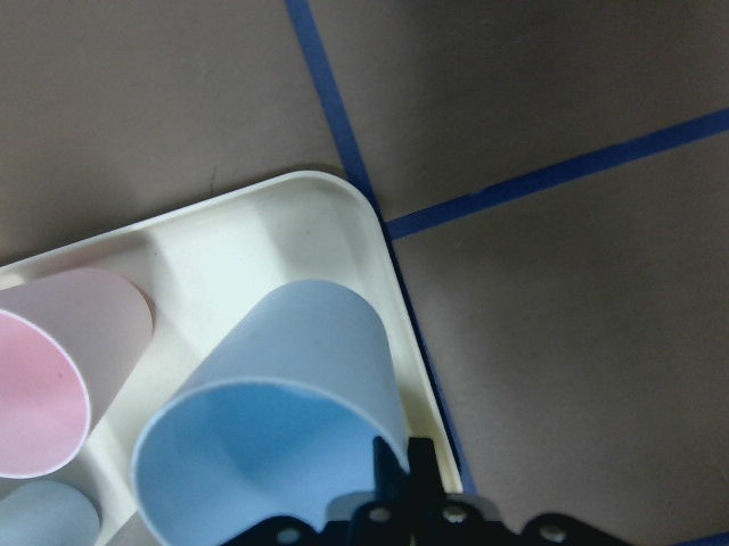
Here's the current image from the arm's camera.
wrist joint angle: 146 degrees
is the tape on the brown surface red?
no, it's blue

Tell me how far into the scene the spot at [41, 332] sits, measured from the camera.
roughly 7.6 inches

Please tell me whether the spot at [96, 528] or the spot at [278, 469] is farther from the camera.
the spot at [96, 528]

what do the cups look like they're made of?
plastic, by the look of it

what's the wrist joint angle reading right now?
the wrist joint angle reads 146 degrees.

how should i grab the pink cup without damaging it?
grip it gently, don't squeeze hard

